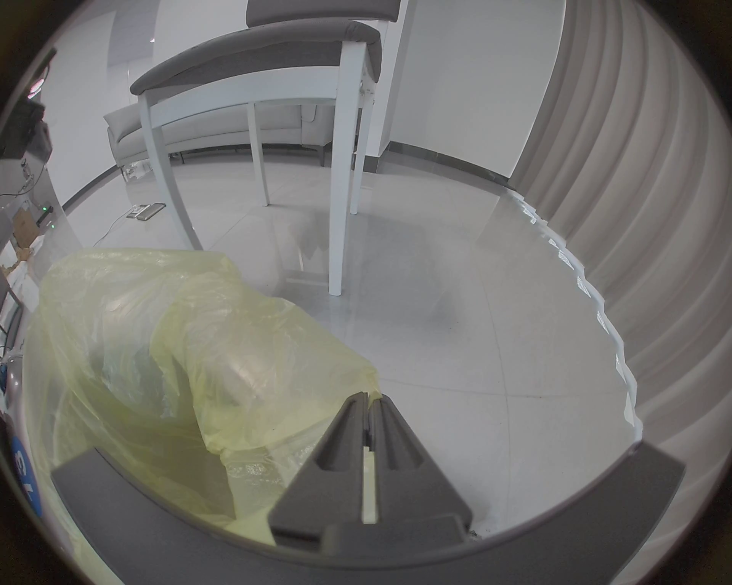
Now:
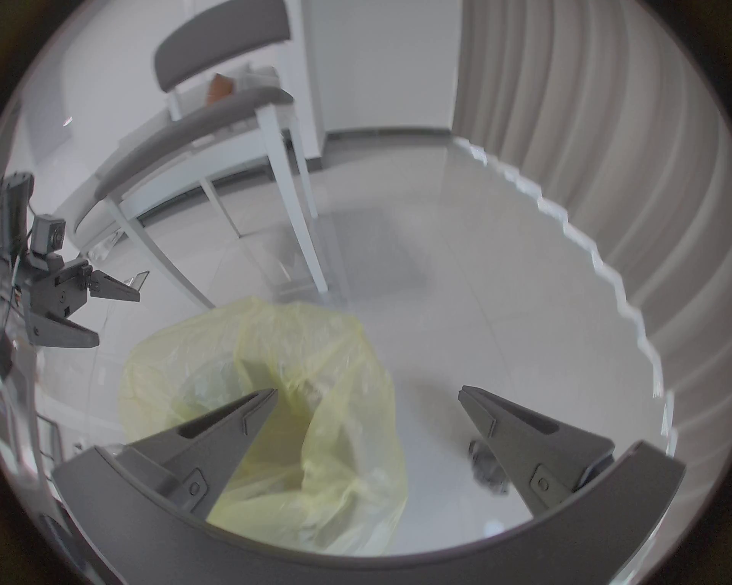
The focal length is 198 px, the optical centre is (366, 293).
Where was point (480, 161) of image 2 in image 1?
[529, 217]
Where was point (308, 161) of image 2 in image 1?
[366, 157]
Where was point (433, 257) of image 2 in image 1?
[466, 300]
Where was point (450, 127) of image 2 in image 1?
[508, 178]
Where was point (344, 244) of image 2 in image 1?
[374, 252]
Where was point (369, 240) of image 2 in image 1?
[402, 258]
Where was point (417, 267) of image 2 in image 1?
[447, 306]
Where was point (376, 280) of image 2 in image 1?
[398, 305]
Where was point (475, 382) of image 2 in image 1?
[474, 460]
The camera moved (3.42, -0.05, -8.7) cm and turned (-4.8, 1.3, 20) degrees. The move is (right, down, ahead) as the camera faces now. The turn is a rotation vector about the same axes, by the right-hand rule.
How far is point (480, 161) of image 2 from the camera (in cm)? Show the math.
In image 1: (529, 217)
Lens distortion: too large to triangulate
Depth by eye ≈ 111.0 cm
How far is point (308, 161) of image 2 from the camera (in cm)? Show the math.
In image 1: (366, 157)
Lens distortion: too large to triangulate
Depth by eye ≈ 97.5 cm
